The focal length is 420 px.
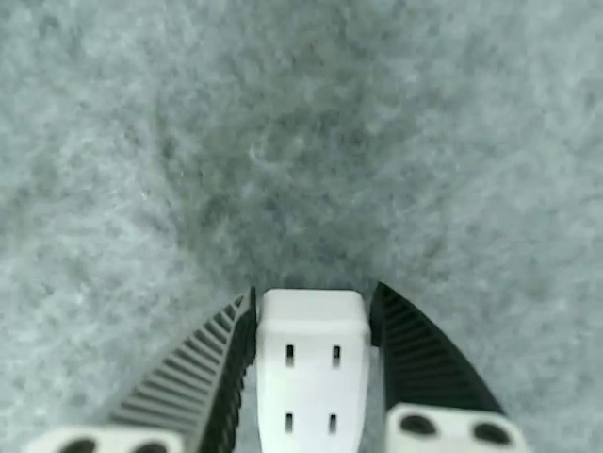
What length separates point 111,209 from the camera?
0.410 ft

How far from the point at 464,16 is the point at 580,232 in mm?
72

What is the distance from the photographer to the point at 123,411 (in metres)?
0.080

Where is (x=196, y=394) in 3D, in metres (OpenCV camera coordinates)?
(-0.020, 0.033, 0.085)

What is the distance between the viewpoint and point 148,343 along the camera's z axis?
13.6 cm

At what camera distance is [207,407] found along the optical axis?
8.1 cm

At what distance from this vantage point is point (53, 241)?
0.418 ft

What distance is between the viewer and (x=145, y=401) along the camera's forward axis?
83 millimetres

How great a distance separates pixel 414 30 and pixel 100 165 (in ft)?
0.310

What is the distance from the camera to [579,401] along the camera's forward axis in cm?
14.3

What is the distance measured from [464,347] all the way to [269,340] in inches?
2.67

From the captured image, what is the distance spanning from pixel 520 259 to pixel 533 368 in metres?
0.039

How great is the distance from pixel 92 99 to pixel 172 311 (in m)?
0.066

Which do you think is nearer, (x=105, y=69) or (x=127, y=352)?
(x=105, y=69)

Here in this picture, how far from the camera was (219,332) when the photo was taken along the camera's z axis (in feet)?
0.340

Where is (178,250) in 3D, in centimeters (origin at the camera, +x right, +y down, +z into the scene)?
(-3.7, 0.7, 12.9)

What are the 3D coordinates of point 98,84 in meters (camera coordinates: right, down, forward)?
(-0.055, -0.039, 0.116)

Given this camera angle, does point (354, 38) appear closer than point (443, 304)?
Yes

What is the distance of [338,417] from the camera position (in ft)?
0.382

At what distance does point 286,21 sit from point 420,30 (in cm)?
3.6

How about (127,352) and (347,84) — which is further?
(127,352)
